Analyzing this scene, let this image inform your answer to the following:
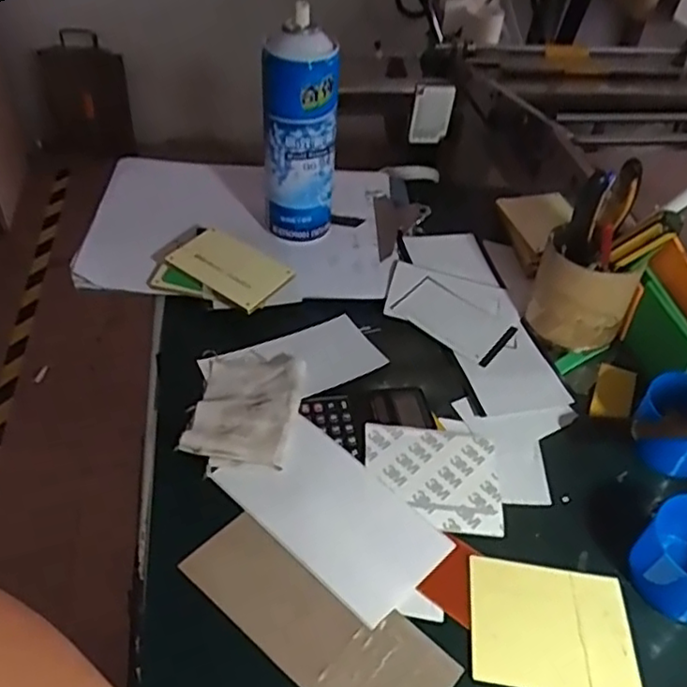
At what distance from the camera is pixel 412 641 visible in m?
0.39

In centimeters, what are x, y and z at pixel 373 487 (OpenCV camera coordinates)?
(2.1, 10.0, 45.0)

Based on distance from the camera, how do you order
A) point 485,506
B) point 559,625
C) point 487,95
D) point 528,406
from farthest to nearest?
point 487,95, point 528,406, point 485,506, point 559,625

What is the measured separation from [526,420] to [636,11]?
1.75m

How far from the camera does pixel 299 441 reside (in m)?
0.47

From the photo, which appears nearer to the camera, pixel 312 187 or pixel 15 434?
pixel 312 187

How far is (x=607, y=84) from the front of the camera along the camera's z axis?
3.120 ft

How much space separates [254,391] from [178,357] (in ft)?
0.25

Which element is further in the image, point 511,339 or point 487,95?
point 487,95

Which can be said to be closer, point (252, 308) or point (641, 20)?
point (252, 308)

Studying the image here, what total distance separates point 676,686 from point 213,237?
1.623ft

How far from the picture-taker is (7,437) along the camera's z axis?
4.933 feet

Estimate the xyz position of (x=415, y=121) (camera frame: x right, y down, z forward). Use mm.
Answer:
(75, -230, 679)

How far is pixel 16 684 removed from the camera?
284mm

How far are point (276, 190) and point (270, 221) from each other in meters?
0.03

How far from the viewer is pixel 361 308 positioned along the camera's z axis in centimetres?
58.1

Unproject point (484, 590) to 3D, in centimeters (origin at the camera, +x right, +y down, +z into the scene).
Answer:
(8.9, 15.7, 40.8)

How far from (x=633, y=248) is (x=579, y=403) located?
12.8cm

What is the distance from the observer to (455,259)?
0.64m

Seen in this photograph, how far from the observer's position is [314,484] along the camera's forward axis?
451mm

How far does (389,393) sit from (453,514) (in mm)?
111

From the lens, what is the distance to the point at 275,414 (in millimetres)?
476

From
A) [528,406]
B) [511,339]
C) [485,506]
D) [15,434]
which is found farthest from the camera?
[15,434]
